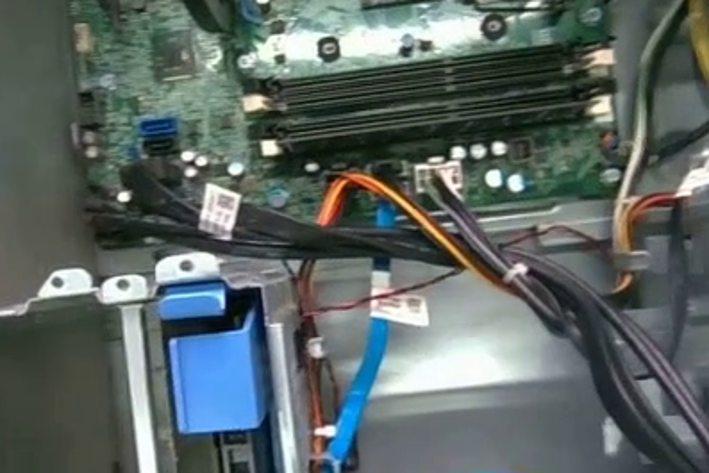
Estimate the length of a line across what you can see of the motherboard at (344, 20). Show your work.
Physical size ≈ 24.6 cm
Edge pixels: (74, 20), (608, 20)
Apparent size = 608 − 74 = 534 px
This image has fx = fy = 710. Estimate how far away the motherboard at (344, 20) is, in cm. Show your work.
Distance from the camera = focal length × physical size ÷ apparent size = 710 × 24.6 ÷ 534 = 32.7 cm
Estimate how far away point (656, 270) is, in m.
0.282
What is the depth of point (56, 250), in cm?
28.3
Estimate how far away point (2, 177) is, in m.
0.227
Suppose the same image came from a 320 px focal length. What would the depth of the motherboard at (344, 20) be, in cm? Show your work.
Distance from the camera = focal length × physical size ÷ apparent size = 320 × 24.6 ÷ 534 = 14.7 cm
